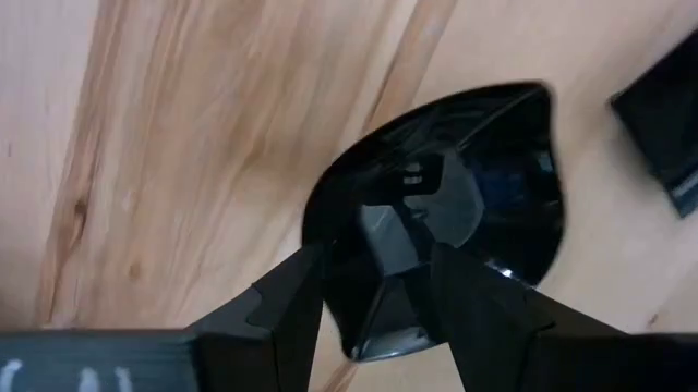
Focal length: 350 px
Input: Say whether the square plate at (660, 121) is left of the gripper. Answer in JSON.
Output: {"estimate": false}
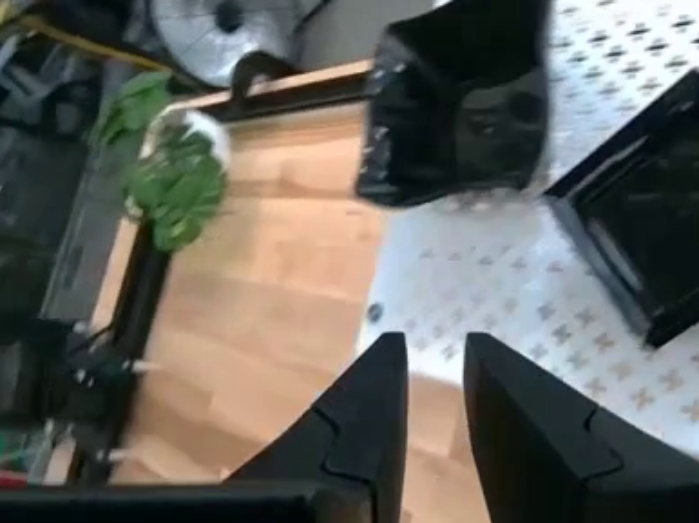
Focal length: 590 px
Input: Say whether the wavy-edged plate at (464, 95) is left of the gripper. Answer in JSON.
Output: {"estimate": false}
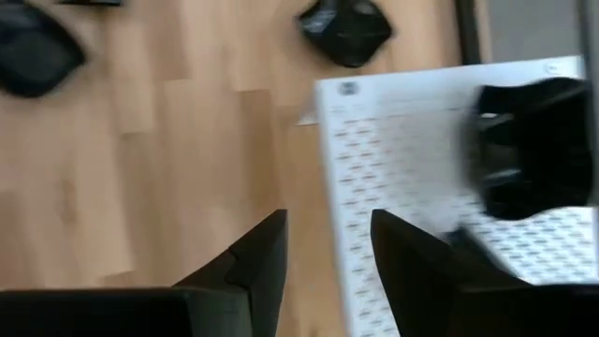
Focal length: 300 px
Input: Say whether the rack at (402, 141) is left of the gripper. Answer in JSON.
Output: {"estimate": false}
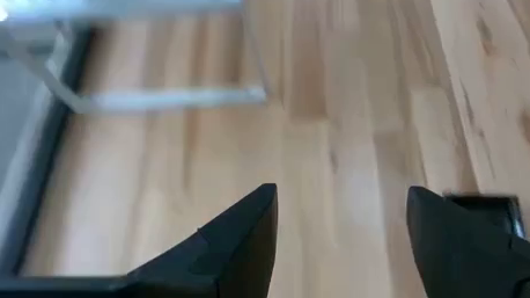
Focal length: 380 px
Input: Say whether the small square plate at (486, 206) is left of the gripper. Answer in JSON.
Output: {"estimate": false}
